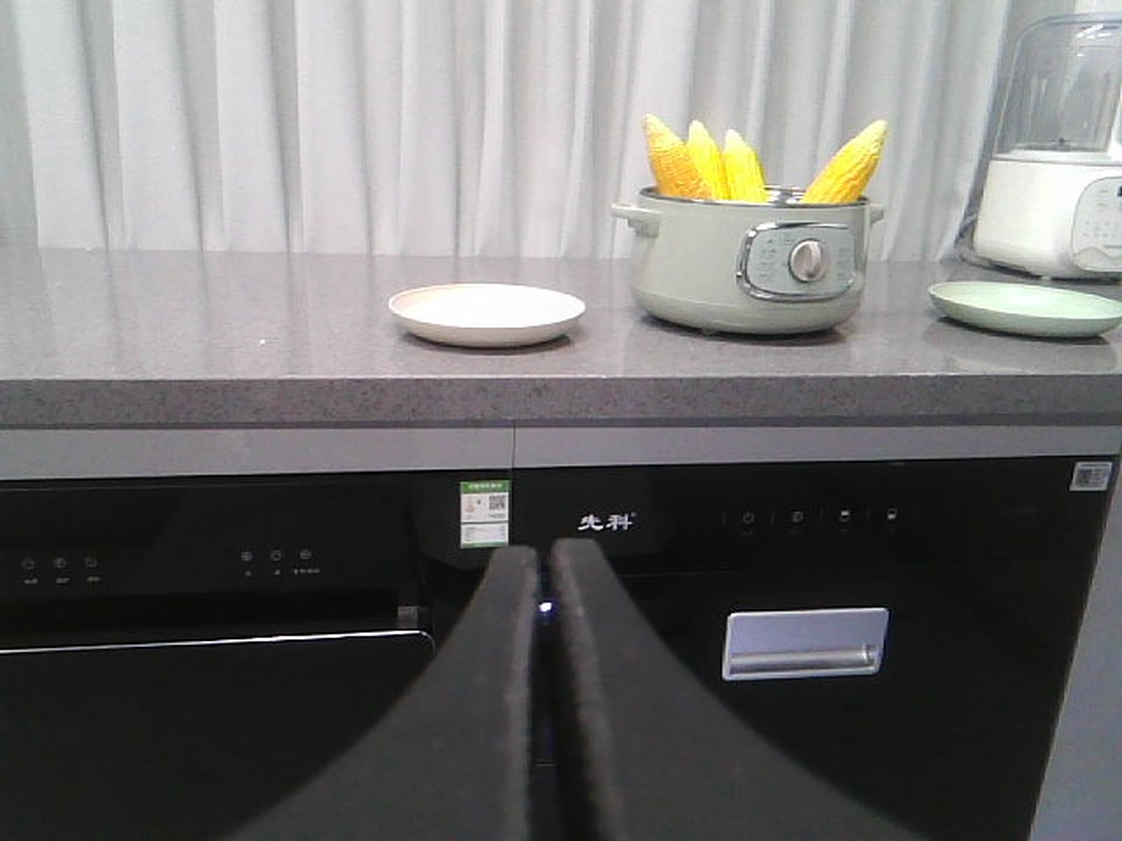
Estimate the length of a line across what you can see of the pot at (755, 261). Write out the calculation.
Real size ≈ 22.6 cm
Edges: (633, 261), (865, 261)
Size in the image = 865 - 633 = 232 px
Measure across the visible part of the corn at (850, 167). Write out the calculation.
Real size ≈ 4.3 cm
Edges: (835, 154), (867, 181)
Size in the image = sqrt((867 - 835)^2 + (181 - 154)^2) = 42 px
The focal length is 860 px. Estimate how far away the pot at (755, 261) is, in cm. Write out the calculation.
Distance from the camera = focal length * real size / size in the image = 860 * 22.6 / 232 = 83.8 cm
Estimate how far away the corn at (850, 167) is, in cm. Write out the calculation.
Distance from the camera = focal length * real size / size in the image = 860 * 4.3 / 42 = 88.0 cm
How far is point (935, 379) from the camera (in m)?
0.765
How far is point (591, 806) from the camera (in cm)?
7.1
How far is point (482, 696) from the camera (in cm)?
7.9
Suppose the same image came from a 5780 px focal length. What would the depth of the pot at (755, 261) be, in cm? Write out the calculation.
Distance from the camera = focal length * real size / size in the image = 5780 * 22.6 / 232 = 563.1 cm
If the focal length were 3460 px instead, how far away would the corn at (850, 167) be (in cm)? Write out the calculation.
Distance from the camera = focal length * real size / size in the image = 3460 * 4.3 / 42 = 354.2 cm
